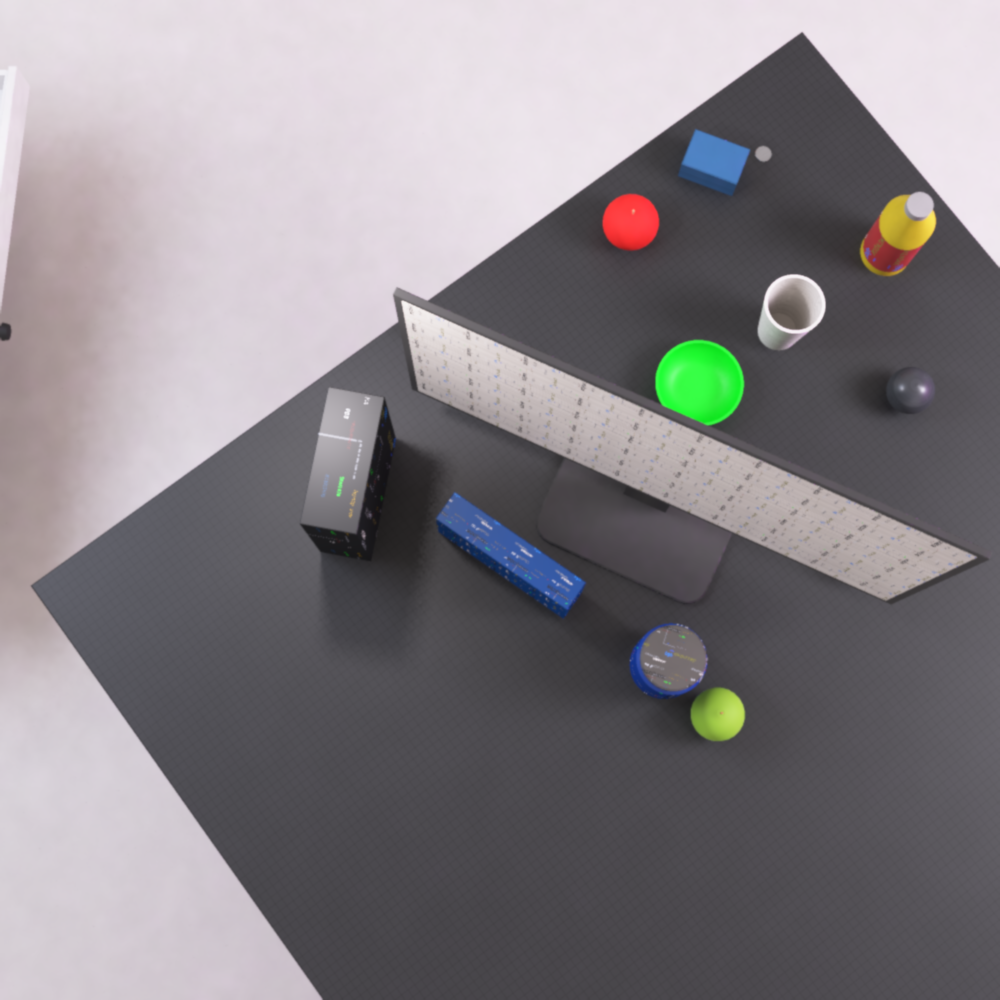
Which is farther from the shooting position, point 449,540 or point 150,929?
point 150,929

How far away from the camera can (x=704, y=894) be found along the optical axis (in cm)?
187.1

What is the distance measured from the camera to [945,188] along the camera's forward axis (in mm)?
2866

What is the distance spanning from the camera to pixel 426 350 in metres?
1.649

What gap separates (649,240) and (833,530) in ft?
1.706

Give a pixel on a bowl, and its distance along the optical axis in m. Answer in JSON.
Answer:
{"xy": [700, 381], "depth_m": 1.973}

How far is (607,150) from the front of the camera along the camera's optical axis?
113.20 inches

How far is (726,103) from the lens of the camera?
2040mm

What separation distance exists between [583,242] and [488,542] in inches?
16.49

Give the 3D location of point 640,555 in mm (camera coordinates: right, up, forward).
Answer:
(167, -66, 1929)

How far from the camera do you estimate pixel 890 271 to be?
1984mm

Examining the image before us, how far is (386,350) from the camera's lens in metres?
1.982

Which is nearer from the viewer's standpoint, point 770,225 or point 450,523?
point 450,523

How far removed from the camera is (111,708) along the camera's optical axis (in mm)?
2701

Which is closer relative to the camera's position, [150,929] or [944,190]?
[150,929]

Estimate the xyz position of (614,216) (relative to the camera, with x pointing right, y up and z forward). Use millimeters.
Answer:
(138, 341, 1954)

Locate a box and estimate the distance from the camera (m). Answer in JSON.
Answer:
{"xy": [509, 555], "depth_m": 1.838}

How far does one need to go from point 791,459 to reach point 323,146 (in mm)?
1269

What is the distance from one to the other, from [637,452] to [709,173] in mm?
485
